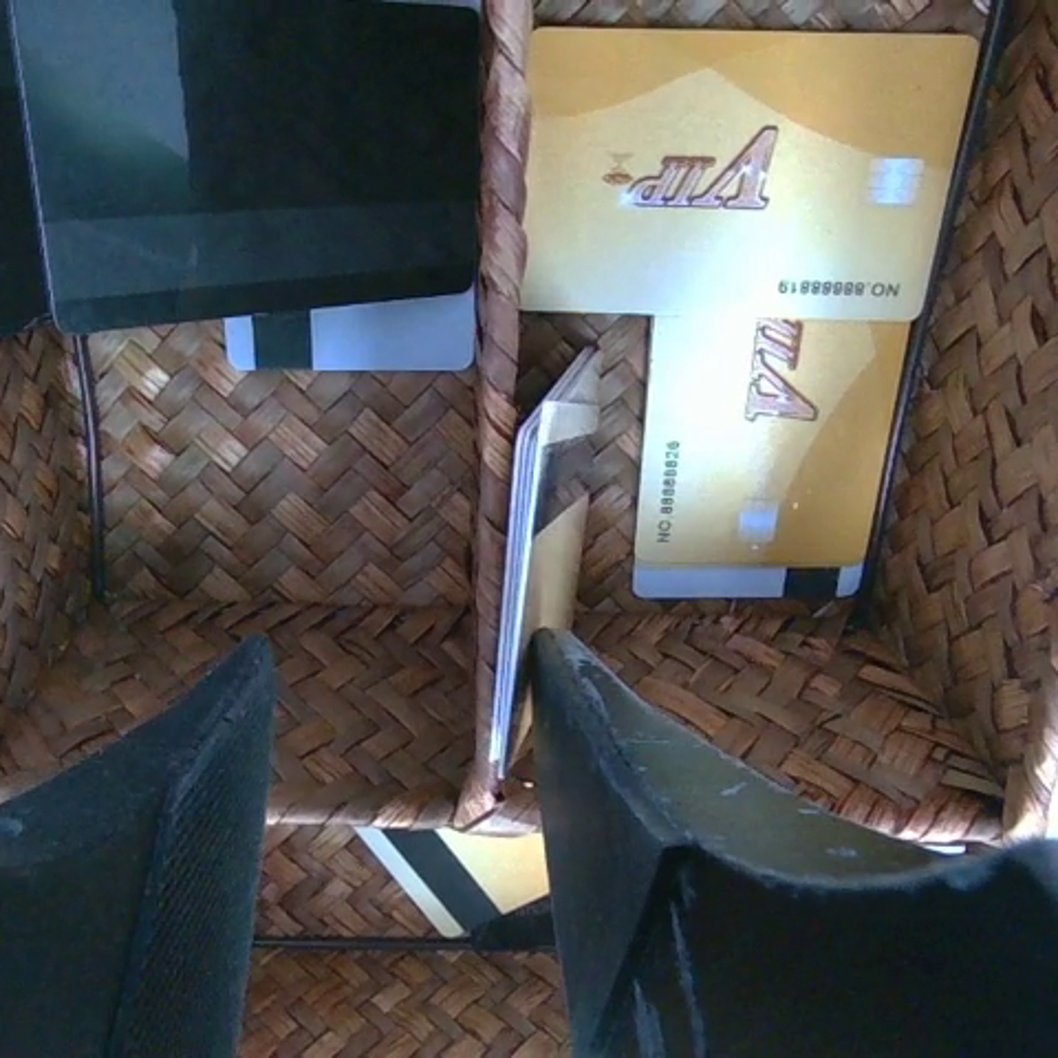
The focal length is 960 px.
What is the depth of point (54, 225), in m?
0.159
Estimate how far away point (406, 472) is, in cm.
22.3
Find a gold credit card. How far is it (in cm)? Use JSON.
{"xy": [772, 391], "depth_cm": 20.9}
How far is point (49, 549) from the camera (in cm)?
21.2
